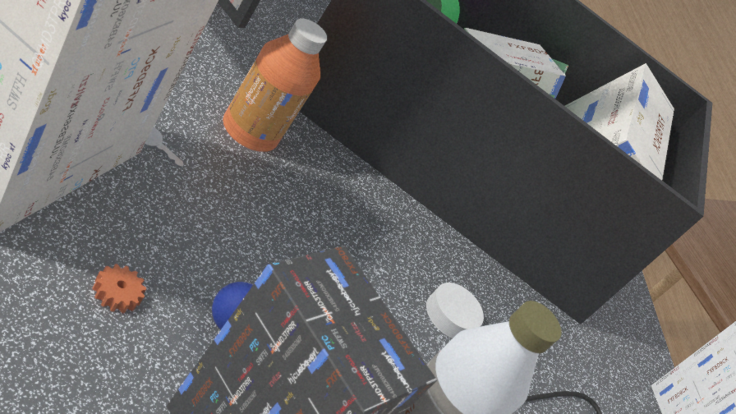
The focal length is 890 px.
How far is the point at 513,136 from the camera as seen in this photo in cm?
81.3

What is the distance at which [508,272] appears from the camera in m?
0.883

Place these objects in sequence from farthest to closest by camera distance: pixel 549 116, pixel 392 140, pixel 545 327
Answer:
1. pixel 392 140
2. pixel 549 116
3. pixel 545 327

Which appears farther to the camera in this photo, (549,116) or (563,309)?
(563,309)

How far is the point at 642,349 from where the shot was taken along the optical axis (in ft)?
3.000

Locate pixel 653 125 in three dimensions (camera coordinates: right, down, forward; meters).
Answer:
(0.284, -0.081, 0.889)

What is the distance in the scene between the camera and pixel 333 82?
85.0cm

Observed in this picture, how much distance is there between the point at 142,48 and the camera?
0.582 m

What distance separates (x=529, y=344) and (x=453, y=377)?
55mm

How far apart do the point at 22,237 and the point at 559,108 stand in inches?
17.84

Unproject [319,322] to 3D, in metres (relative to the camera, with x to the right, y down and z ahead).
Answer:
(-0.026, 0.062, 0.482)

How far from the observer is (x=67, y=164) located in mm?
618

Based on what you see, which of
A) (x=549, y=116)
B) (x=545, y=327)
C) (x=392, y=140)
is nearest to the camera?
(x=545, y=327)

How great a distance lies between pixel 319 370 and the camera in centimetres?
47.5

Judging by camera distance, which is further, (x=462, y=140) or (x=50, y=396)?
(x=462, y=140)

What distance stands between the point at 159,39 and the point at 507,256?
1.400 ft

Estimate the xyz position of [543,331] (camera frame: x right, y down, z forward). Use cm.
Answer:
(10.6, 7.5, 53.9)

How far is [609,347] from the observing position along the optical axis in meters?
0.886

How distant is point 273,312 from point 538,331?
0.529ft

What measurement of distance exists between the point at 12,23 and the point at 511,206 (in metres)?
0.494

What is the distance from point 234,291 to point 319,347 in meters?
0.173

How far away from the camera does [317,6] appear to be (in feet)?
3.407

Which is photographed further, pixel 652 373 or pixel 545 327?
pixel 652 373
